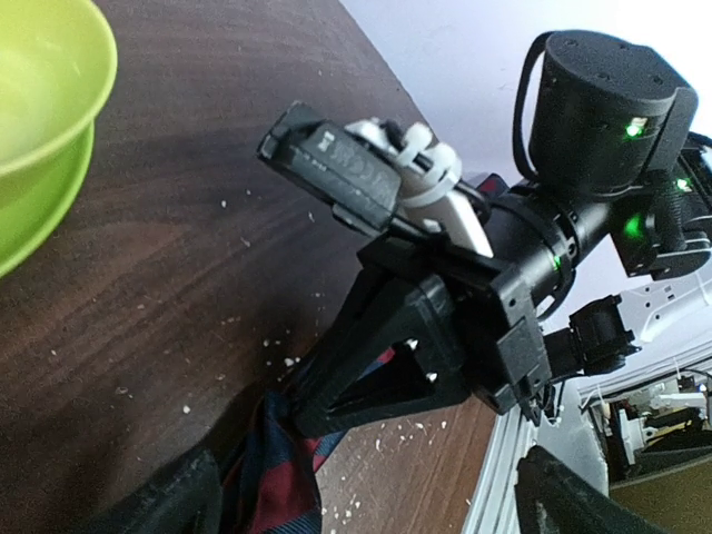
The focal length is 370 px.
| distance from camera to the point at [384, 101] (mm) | 446 |
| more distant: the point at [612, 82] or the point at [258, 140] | point at [258, 140] |
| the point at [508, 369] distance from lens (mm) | 132 |
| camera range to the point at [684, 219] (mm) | 147 |
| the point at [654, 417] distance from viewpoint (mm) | 988 |
